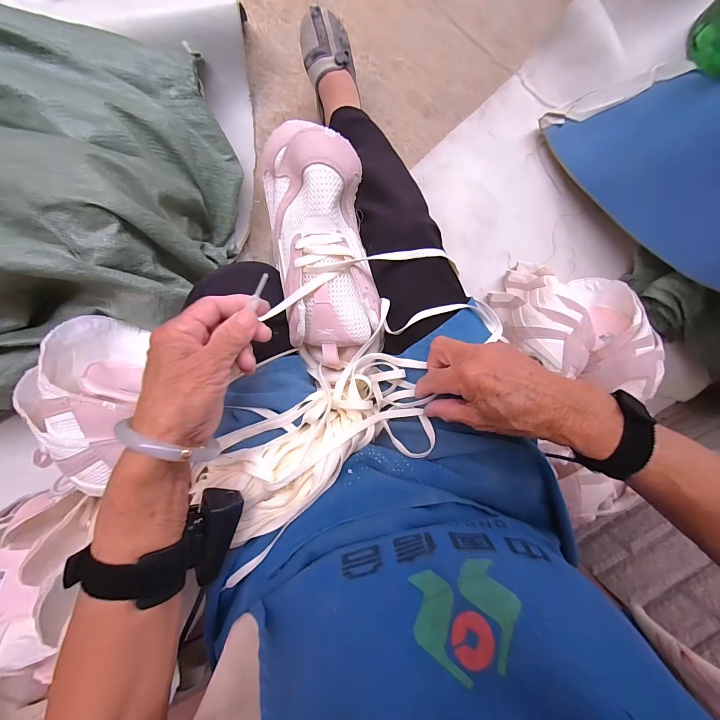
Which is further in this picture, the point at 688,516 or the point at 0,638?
the point at 0,638

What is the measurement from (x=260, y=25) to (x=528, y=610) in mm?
967

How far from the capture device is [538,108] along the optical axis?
0.700m

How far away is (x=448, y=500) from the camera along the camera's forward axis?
0.983 ft

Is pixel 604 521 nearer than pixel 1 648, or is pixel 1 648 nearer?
pixel 1 648

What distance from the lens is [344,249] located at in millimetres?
315

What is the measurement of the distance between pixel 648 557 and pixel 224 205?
897 millimetres

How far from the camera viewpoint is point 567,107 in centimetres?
68.0

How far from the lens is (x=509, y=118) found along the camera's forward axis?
70.2 centimetres

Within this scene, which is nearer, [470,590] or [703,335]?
[470,590]

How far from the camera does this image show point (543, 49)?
695mm

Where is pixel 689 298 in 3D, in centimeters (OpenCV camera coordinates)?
(62.6, -11.6, 63.6)

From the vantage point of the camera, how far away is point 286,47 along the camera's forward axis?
2.156 feet

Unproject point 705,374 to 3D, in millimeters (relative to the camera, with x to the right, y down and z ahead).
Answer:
(751, 31, 727)

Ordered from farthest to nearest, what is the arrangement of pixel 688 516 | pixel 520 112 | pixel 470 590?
1. pixel 520 112
2. pixel 688 516
3. pixel 470 590

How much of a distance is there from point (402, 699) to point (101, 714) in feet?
0.590

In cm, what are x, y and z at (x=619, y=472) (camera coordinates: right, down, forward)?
(18.5, 8.0, 23.9)

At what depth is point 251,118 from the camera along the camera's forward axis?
2.145ft

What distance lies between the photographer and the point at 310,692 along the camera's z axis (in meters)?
0.183

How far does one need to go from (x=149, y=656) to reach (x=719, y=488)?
385 millimetres

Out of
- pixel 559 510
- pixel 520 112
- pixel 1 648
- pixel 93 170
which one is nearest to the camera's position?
pixel 559 510

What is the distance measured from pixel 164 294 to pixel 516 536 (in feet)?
1.579

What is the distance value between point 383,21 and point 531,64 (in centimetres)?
31.8
